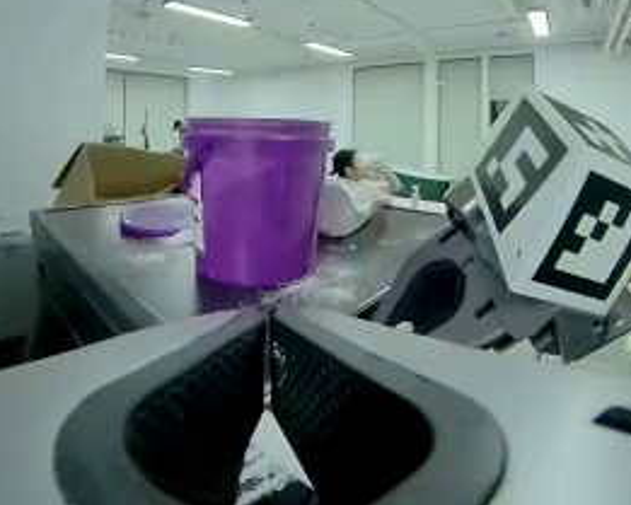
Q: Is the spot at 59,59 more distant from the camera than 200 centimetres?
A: no
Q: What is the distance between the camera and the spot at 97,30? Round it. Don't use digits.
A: one hundred twenty centimetres
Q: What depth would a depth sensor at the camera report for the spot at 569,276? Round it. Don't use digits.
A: fifteen centimetres
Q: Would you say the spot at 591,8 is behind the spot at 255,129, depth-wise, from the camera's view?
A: yes
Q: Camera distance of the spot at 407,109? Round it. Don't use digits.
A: four hundred fifty-five centimetres
